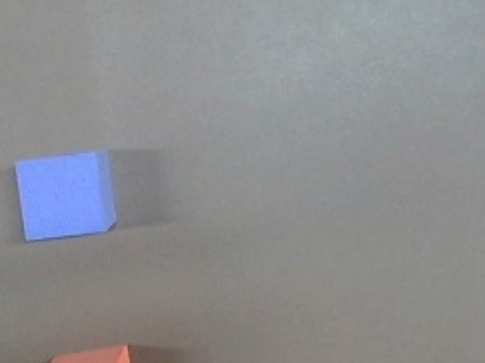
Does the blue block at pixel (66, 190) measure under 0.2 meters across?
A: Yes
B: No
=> A
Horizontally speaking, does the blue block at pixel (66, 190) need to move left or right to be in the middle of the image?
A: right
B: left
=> A
